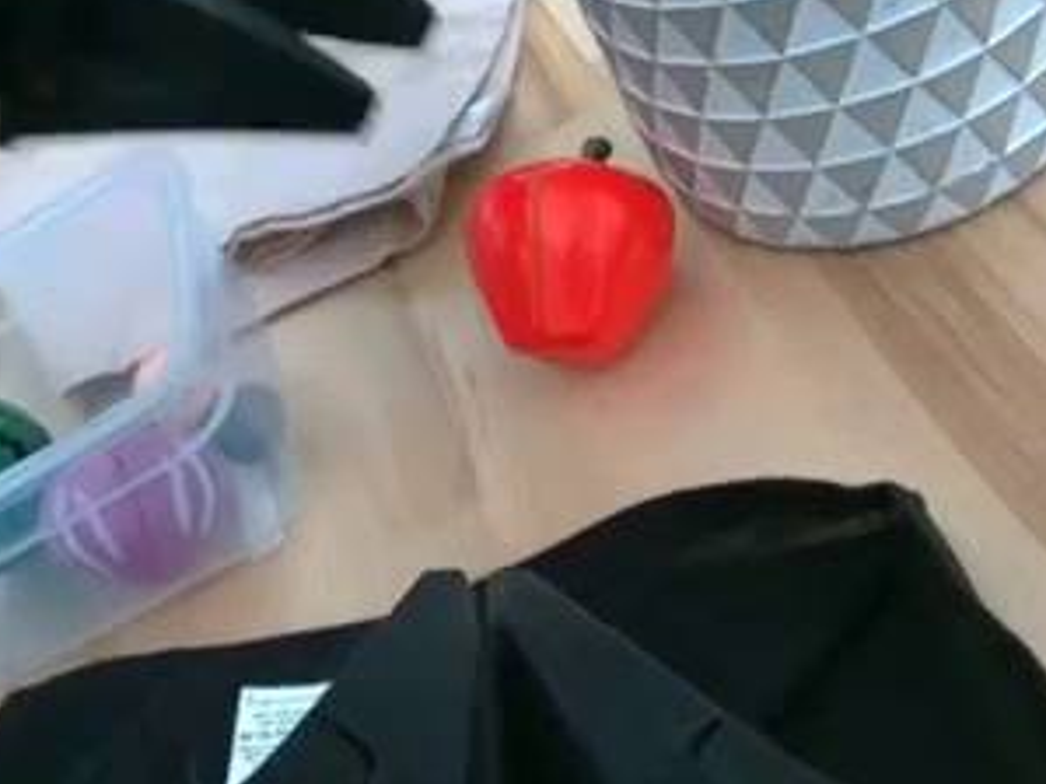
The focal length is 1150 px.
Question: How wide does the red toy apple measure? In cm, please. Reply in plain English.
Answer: Maybe 5.5cm.

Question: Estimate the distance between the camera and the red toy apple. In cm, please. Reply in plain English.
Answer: Approximately 30.2cm.

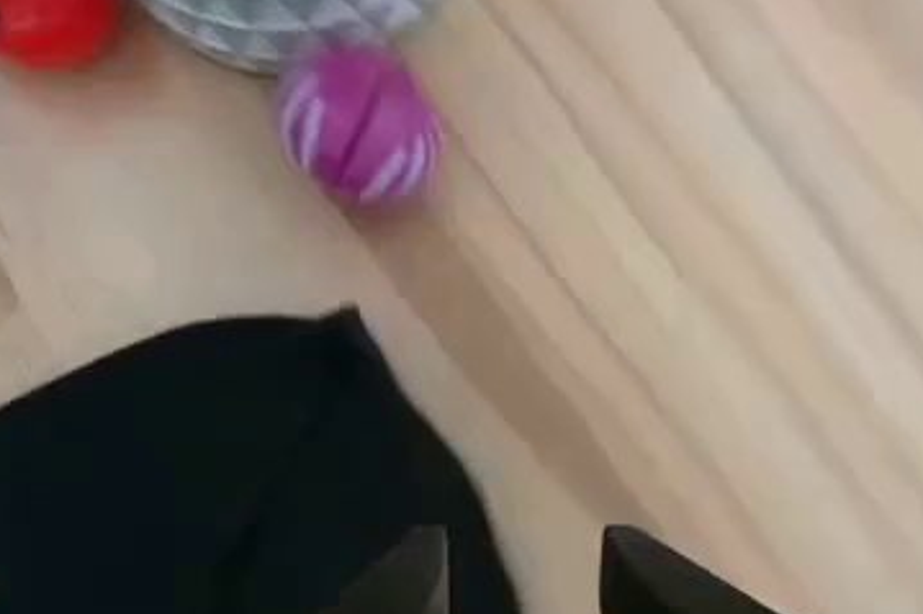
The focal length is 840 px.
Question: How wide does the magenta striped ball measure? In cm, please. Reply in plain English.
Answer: Maybe 4.9cm.

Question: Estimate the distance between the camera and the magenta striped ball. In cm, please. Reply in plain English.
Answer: Approximately 25.9cm.

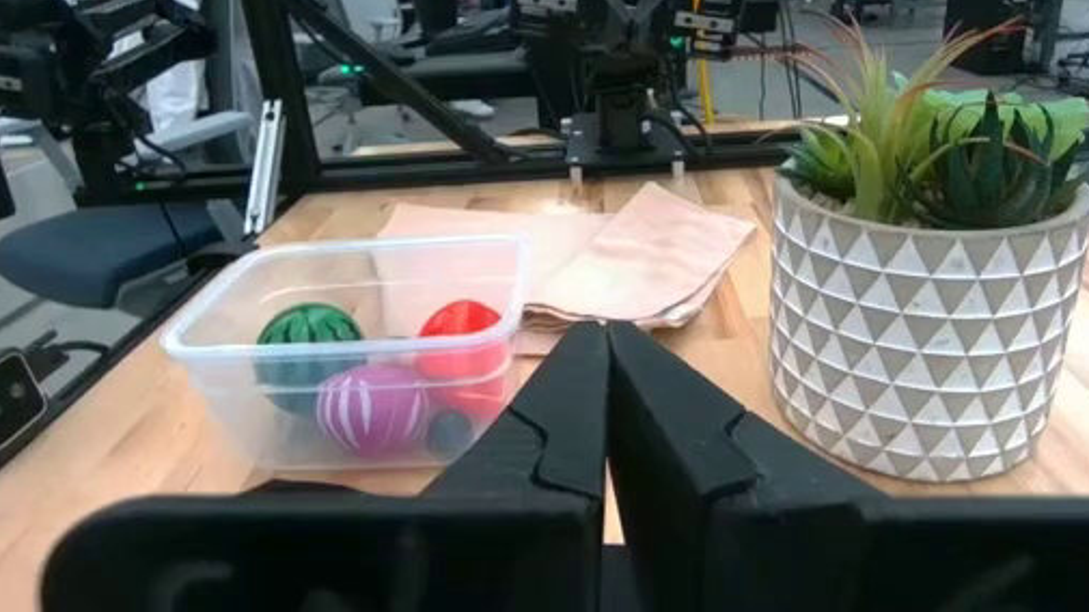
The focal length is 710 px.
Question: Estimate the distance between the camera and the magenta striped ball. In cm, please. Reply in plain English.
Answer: Approximately 31.8cm.

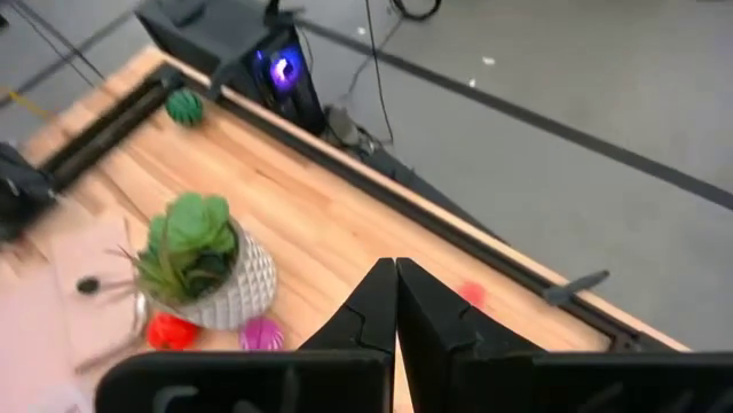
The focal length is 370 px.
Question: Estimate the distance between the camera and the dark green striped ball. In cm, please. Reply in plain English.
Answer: Approximately 68.8cm.

